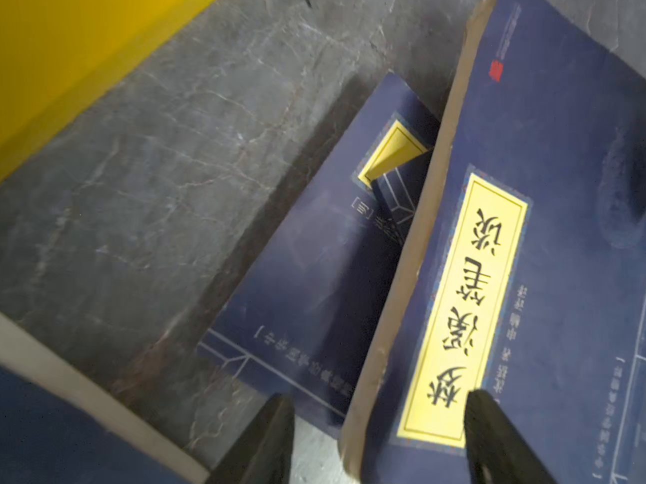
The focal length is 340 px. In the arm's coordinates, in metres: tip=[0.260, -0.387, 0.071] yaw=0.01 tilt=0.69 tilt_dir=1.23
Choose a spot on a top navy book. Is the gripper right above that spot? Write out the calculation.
Top navy book: at (564, 144)
Where the gripper would land: (353, 386)
Error right in the picture ≈ 0.090 m
Error up in the picture ≈ 0.088 m
Picture right, in the arm's axes = (cos(yaw), sin(yaw)) = (cos(0.01), sin(0.01)) = (1.000, 0.010)
Picture up, in the arm's axes = (-sin(yaw), cos(yaw)) = (-0.010, 1.000)
Move = error right · picture right + error up · picture up = 0.090 · (1.000, 0.010) + 0.088 · (-0.010, 1.000) = (0.089, 0.089) m
Goal = tip + move = (0.260, -0.387) + (0.089, 0.089) = (0.349, -0.298) m
Length of the move = √(0.089² + 0.089²) = 0.126 m
Lined up (within 0.02 m)? 0.126 ≥ 0.02, so no
